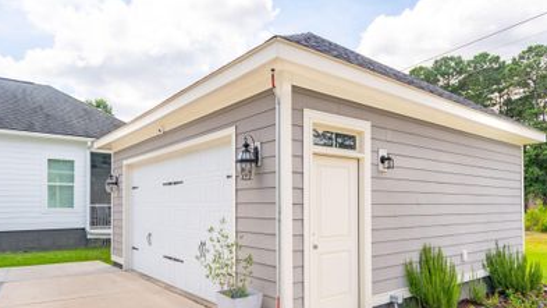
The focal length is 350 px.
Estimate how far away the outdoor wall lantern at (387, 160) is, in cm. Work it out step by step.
Edge pixels: (385, 149), (385, 171)
Actual size ≈ 27.4 cm
Apparent size = 171 - 149 = 22 px
Depth = focal length · actual size / apparent size = 350 · 27.4 / 22 = 435.9 cm
